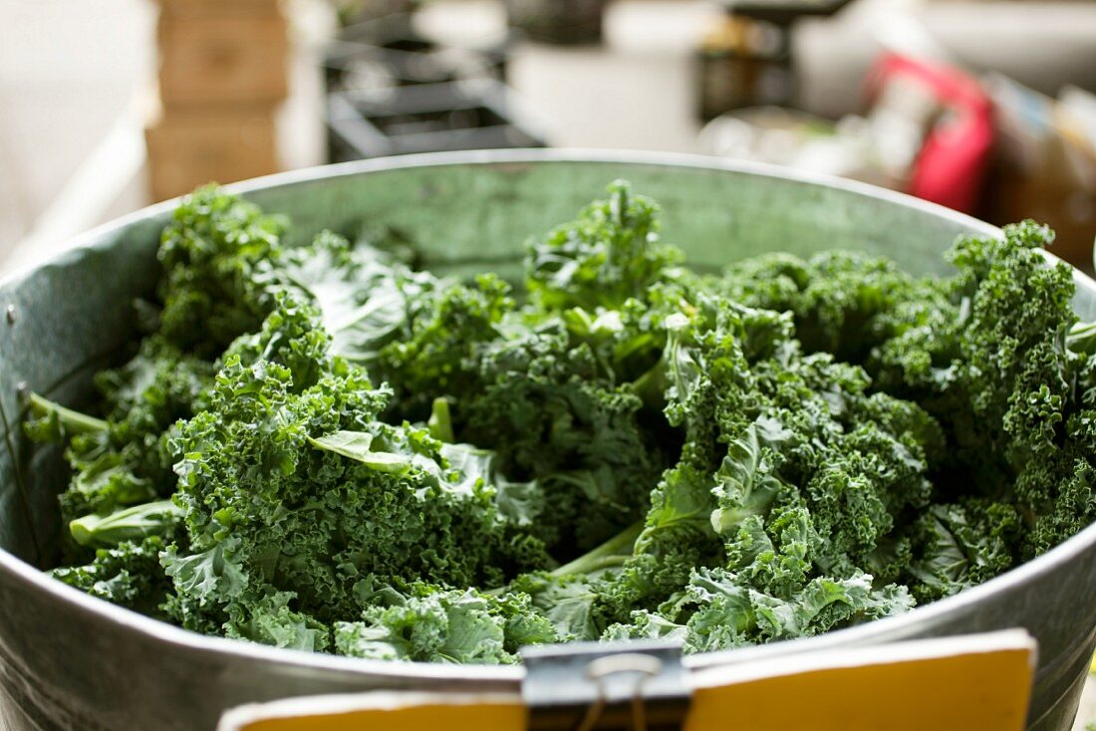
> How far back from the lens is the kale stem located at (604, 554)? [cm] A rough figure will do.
The kale stem located at (604, 554) sits about 67 centimetres away.
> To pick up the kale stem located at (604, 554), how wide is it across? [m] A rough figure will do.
About 0.01 metres, judging by the image.
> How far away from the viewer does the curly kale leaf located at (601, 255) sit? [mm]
It's roughly 745 millimetres from the lens.
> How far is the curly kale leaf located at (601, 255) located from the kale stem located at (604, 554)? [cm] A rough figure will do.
Just about 15 centimetres.
